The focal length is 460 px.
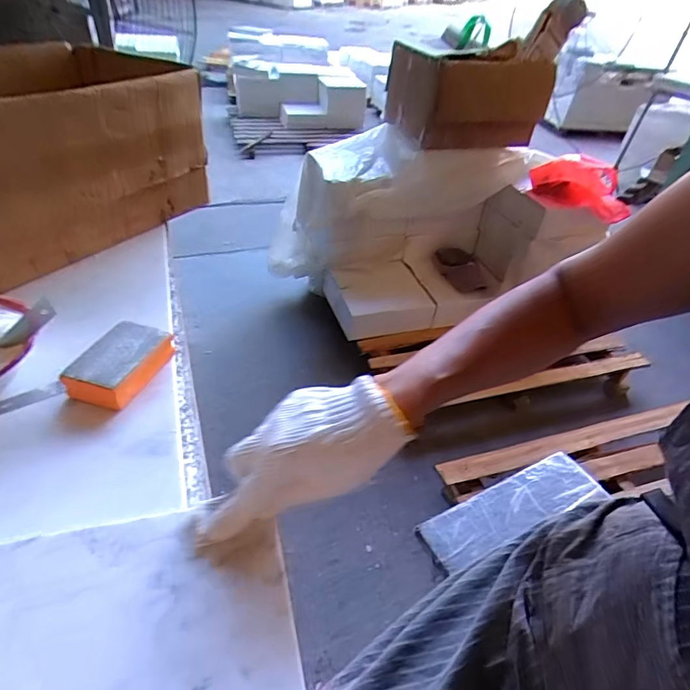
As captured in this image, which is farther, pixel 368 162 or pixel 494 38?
pixel 494 38

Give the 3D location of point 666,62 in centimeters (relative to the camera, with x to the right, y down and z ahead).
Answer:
(149.8, -131.5, 215.5)

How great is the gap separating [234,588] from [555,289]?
0.322 m

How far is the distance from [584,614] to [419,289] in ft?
4.255

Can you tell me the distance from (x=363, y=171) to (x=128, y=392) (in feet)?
3.952

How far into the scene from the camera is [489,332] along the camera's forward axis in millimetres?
365

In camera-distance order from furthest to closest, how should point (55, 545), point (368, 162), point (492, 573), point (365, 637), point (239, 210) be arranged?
point (239, 210)
point (368, 162)
point (365, 637)
point (492, 573)
point (55, 545)

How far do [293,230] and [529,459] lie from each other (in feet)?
3.821

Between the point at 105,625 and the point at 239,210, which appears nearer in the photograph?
the point at 105,625

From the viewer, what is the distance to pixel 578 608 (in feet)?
1.093

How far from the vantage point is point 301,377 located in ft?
5.527

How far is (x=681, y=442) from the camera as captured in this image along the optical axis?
23.5 centimetres

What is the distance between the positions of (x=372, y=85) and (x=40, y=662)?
2849 mm

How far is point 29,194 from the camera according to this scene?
536 millimetres

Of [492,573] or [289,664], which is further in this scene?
[492,573]

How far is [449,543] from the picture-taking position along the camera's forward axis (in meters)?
0.532

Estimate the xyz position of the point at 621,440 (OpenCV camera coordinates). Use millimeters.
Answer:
(789, 273, 1321)

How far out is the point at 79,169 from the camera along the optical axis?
1.880 ft

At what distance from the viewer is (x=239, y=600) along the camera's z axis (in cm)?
30.2

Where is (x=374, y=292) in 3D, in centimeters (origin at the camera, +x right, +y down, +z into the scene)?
(9.9, -17.9, 157.2)

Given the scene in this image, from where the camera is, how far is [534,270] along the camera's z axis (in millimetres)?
1586

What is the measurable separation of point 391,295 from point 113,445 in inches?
48.79

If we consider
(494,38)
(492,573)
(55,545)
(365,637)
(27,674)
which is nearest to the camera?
(27,674)
